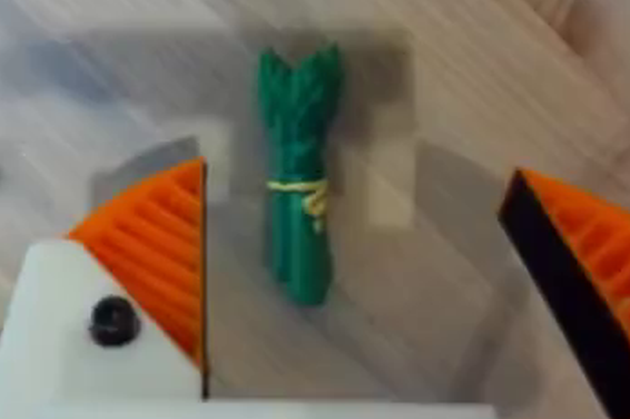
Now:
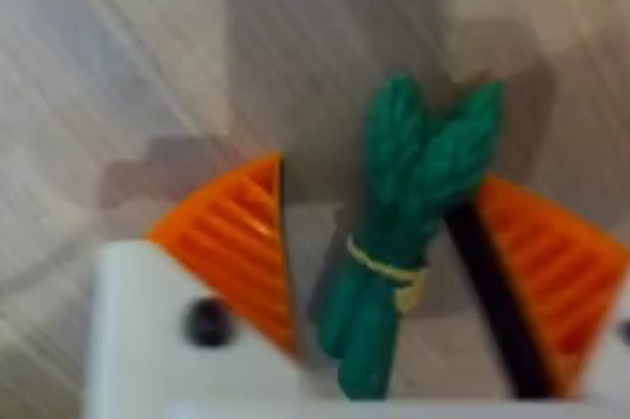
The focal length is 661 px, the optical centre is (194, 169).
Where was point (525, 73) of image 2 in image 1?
[357, 42]
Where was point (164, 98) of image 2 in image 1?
[119, 101]
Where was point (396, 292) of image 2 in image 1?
[305, 201]
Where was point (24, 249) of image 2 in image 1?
[43, 233]
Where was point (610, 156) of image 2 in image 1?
[448, 91]
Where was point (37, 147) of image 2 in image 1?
[42, 151]
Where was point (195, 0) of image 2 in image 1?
[126, 33]
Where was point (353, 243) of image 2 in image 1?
[273, 181]
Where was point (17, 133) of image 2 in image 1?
[28, 142]
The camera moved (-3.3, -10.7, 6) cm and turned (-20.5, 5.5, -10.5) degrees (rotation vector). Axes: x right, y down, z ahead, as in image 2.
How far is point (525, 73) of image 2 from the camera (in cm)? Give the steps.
In image 1: (357, 42)
Lens distortion: small
Without the rotation = (357, 42) rotated by (20.5, -5.5, 10.5) degrees = (354, -194)
Disparity in y = -194 - 73 = -267 px
Pixels from centre = -194 - 169 = -363 px
Depth = (focal length × move down - pixels from centre × move ahead) / disparity = (661 × (-10.7) - (-363) × 6) / (-267) = (-7072.7 - (-2178)) / (-267) = -4894.7 / (-267) = 18.3 cm
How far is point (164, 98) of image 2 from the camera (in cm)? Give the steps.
In image 1: (119, 101)
Lens distortion: small
Without the rotation = (119, 101) rotated by (20.5, -5.5, 10.5) degrees = (80, -182)
Disparity in y = -182 - 98 = -280 px
Pixels from centre = -182 - 169 = -351 px
Depth = (focal length × move down - pixels from centre × move ahead) / disparity = (661 × (-10.7) - (-351) × 6) / (-280) = (-7072.7 - (-2106)) / (-280) = -4966.7 / (-280) = 17.7 cm
